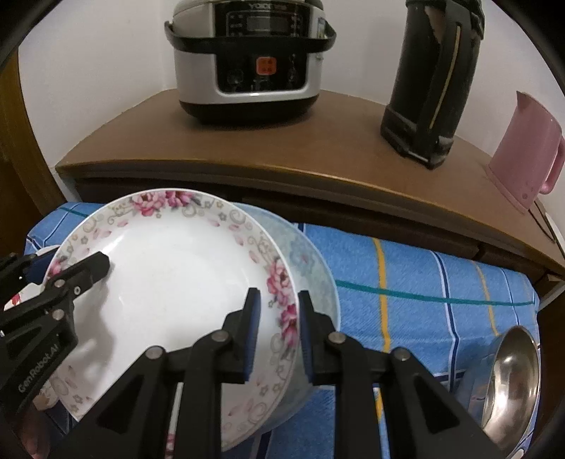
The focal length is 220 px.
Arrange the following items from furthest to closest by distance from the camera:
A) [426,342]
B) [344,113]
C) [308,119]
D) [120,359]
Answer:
[344,113]
[308,119]
[426,342]
[120,359]

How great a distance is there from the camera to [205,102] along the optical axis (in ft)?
0.673

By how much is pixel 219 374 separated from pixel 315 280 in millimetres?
101

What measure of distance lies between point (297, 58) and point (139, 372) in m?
0.288

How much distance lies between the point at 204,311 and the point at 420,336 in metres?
0.171

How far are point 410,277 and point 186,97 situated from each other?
0.328m

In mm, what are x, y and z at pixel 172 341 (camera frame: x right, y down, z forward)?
(-65, 63, 114)

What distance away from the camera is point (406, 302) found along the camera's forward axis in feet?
0.522

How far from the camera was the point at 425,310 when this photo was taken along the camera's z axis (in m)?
0.154

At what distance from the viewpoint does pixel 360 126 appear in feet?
0.918

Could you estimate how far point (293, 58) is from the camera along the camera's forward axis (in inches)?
6.92

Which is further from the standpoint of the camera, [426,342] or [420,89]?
[420,89]

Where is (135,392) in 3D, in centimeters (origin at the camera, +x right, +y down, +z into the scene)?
(-4.6, 4.9, 4.6)

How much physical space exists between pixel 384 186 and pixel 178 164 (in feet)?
0.684

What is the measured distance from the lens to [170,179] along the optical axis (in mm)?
216

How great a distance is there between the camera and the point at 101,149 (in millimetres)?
231

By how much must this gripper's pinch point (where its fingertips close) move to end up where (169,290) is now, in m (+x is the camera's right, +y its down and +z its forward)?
(-0.074, -0.003, 0.003)

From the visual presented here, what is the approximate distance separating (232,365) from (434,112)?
292 millimetres

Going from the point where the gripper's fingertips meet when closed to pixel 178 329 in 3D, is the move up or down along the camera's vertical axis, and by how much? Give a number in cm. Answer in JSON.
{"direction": "down", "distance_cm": 1.9}

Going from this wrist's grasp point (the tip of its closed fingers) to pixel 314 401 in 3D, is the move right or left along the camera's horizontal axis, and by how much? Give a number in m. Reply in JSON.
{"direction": "right", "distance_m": 0.025}

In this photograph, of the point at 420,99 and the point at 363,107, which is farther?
the point at 363,107

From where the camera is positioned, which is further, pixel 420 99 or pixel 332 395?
pixel 420 99

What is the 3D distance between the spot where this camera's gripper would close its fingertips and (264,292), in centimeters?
1.0

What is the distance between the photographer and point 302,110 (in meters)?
0.252

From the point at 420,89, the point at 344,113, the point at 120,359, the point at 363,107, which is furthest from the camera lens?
the point at 363,107

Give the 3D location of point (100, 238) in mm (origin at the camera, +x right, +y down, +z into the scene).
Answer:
(-136, -2, 127)

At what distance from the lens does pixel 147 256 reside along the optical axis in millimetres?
140
